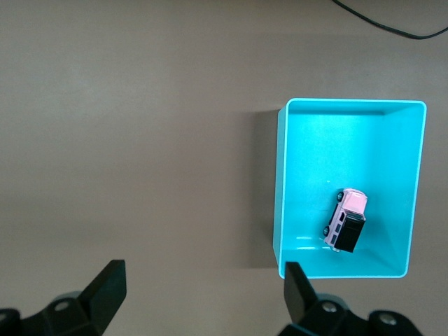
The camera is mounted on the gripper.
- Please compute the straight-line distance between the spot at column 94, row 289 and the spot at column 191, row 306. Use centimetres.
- about 54.2 cm
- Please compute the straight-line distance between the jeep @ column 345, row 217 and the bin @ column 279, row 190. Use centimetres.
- about 15.0 cm
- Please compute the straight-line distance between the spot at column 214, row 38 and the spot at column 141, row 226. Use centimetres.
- about 40.6 cm
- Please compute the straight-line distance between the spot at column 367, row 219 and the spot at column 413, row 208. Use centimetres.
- about 12.4 cm
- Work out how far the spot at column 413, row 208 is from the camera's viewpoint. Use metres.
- about 0.459 m
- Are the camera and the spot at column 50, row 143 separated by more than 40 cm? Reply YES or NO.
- YES
